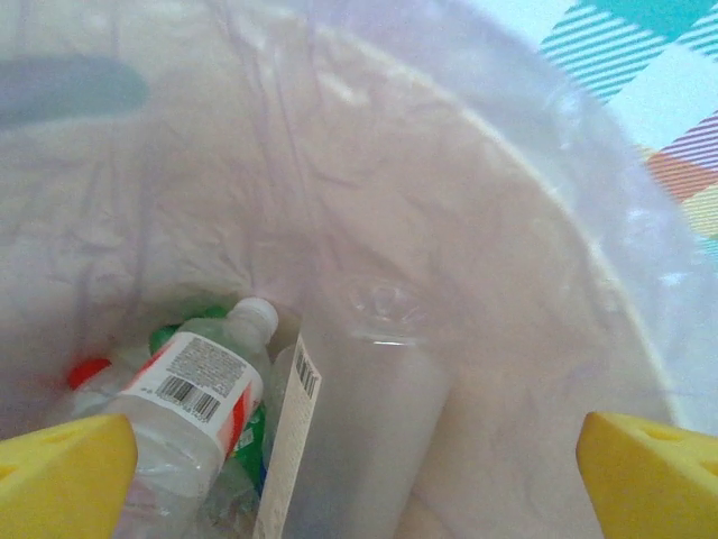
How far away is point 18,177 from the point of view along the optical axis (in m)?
0.164

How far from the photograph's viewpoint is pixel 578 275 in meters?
0.132

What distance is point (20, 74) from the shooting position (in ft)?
0.440

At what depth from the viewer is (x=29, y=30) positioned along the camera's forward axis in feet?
0.410

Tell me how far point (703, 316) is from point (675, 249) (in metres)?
0.018

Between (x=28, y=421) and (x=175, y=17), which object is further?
(x=28, y=421)

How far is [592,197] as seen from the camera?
129mm

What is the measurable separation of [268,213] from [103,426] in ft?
0.470

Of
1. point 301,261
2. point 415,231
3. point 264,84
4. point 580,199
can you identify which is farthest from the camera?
point 301,261

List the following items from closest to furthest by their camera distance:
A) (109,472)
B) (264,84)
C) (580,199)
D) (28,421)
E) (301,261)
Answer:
(109,472)
(580,199)
(264,84)
(301,261)
(28,421)

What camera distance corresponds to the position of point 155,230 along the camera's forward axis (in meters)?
0.221

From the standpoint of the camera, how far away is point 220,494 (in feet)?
0.906

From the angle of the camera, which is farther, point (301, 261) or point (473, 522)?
point (301, 261)

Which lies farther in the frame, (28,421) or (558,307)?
(28,421)

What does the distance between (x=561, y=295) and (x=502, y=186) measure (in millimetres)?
39

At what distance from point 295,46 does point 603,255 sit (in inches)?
4.52

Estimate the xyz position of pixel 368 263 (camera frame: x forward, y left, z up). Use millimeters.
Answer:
(209, -8, 4)

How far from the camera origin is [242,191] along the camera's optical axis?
0.670 ft

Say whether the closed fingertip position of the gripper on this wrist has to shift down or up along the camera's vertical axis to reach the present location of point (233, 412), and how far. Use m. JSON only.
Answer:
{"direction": "down", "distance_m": 0.036}

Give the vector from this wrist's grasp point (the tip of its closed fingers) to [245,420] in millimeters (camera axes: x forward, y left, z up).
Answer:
(139, 57, -44)

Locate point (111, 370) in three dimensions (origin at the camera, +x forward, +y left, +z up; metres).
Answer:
(0.306, 0.169, -0.069)

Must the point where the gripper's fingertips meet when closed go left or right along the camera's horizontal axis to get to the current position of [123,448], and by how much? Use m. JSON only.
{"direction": "left", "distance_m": 0.048}

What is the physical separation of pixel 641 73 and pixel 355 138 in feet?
1.012

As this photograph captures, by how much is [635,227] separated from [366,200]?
9.8 centimetres

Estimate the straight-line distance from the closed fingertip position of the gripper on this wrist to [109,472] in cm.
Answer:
4.9

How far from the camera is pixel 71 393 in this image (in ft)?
0.995

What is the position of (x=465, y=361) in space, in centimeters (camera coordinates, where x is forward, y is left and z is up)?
(18.0, -4.6, -3.7)
